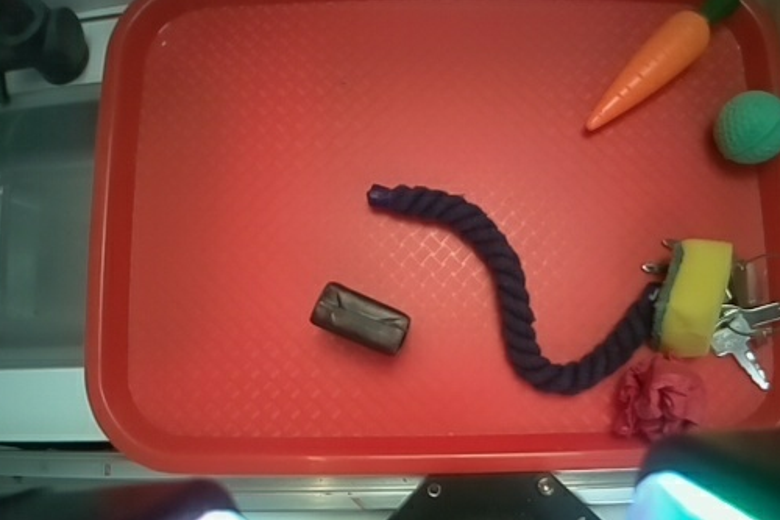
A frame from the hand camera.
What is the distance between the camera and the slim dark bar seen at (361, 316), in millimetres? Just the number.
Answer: 274
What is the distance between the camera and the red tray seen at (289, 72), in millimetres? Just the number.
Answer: 310
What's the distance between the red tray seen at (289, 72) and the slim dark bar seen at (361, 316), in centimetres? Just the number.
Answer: 16.3
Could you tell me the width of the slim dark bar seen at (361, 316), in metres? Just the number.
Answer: 0.023
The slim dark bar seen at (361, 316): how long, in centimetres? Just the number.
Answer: 5.1
